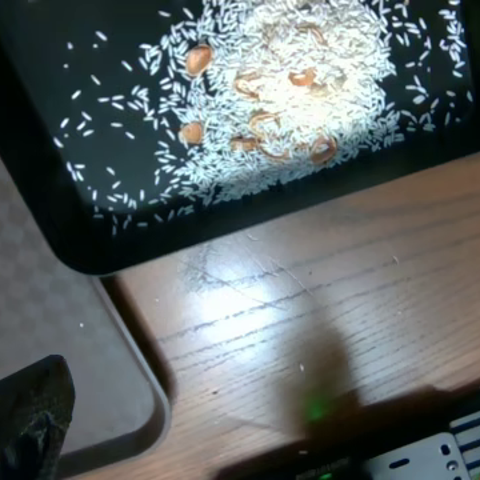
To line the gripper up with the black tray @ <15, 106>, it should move 15.0 cm to the left and 3.9 cm up.
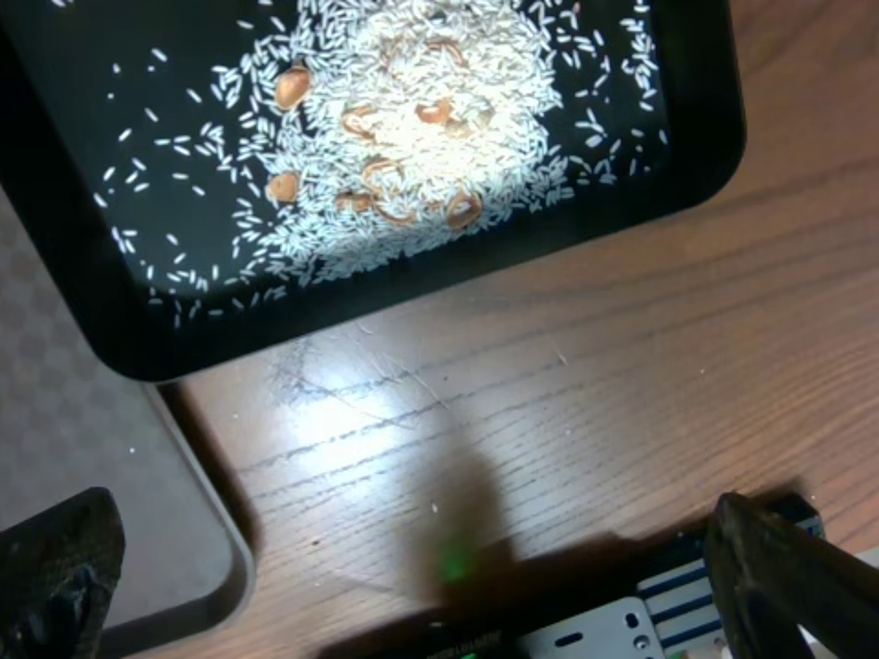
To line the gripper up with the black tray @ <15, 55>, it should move 15.9 cm to the left and 7.2 cm up.
